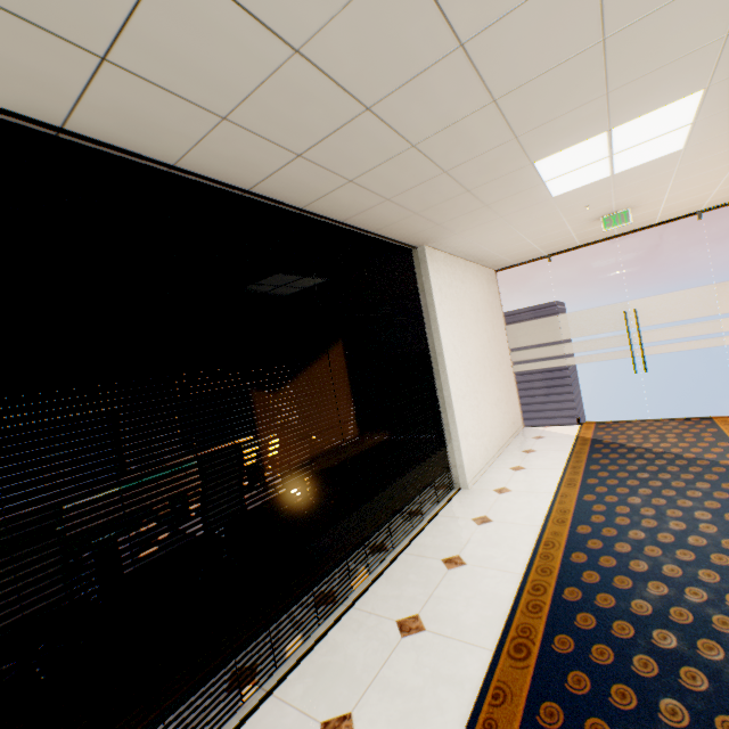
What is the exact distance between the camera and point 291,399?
2.59 meters

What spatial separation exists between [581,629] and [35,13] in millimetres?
3599

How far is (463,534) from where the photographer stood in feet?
11.1

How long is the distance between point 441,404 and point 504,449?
193 cm

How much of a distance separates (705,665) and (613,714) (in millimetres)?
566

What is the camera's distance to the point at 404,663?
2.08 metres

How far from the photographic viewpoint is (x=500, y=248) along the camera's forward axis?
17.4 ft

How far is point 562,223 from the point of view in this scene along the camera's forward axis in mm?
4582

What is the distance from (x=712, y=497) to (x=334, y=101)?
14.1 ft

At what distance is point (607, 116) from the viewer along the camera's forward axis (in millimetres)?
2336

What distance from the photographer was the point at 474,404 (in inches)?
197

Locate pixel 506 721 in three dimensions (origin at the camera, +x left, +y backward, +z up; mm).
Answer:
(-646, -1660, -1626)

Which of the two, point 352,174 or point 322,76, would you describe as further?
point 352,174

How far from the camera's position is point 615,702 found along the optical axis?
1.66 meters

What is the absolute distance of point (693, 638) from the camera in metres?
1.90

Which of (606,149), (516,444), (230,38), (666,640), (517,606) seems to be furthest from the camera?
(516,444)

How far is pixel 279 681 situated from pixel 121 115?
3.04 meters

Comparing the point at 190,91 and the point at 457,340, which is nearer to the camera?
the point at 190,91

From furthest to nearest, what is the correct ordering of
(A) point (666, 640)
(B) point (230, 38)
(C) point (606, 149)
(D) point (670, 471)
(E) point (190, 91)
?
(D) point (670, 471)
(C) point (606, 149)
(A) point (666, 640)
(E) point (190, 91)
(B) point (230, 38)

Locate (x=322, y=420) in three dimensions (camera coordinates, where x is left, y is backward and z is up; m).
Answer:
(0.32, -2.82, -0.44)

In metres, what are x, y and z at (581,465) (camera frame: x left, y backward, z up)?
(-2.67, -4.49, -1.24)

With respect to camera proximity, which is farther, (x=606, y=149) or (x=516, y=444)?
(x=516, y=444)

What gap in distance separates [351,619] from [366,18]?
3279 mm
